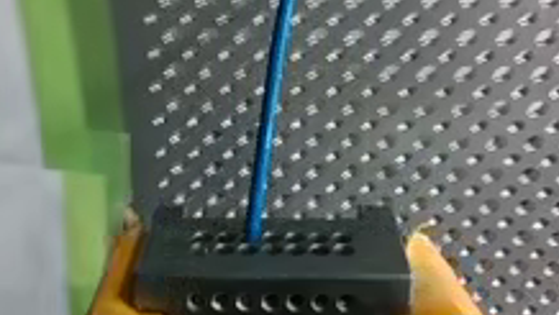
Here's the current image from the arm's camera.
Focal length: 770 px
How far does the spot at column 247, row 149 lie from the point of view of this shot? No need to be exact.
448 millimeters

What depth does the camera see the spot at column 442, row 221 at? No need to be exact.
460 millimeters

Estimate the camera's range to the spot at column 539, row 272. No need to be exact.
469 millimeters

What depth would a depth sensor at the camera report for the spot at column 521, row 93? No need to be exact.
429 millimeters

